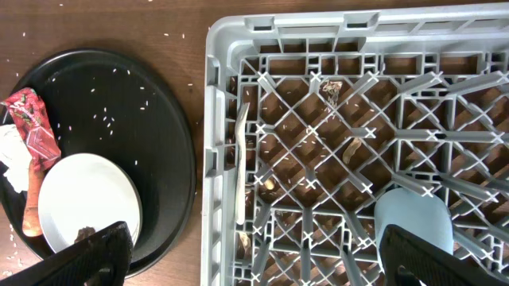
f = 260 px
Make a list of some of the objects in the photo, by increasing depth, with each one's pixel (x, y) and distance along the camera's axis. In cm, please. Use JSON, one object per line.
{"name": "light blue cup", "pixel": [428, 218], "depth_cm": 24.3}
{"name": "gray plastic dish rack", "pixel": [310, 118], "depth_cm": 34.0}
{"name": "black round tray", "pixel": [107, 104], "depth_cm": 40.4}
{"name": "brown wooden handle", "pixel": [31, 226], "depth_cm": 41.0}
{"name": "red snack wrapper", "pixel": [28, 112], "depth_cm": 41.5}
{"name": "white round plate", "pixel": [81, 191], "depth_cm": 41.8}
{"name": "white crumpled tissue", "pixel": [14, 154], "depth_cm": 42.2}

